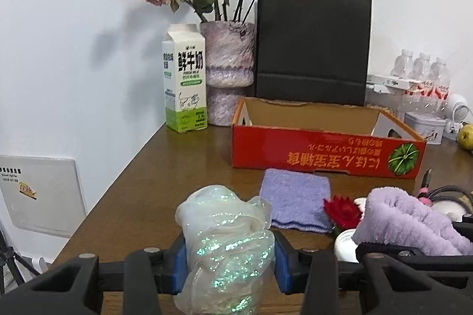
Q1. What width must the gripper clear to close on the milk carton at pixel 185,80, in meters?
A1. Approximately 0.093 m.

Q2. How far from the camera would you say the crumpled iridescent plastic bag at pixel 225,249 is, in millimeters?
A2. Roughly 122 mm from the viewpoint.

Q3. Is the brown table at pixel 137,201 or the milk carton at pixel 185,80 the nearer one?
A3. The closer one is the brown table.

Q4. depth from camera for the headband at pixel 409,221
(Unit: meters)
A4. Depth: 0.167 m.

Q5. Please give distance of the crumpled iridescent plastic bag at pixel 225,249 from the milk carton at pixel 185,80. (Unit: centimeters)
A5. Roughly 53.7 cm in a straight line.

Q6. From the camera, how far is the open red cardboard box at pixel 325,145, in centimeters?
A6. It's 44.6 cm away.

